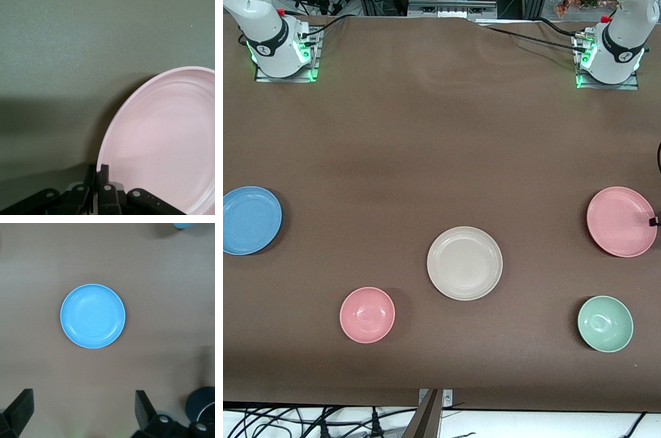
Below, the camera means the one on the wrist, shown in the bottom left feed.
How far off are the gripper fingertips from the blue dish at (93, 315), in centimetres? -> 39.9
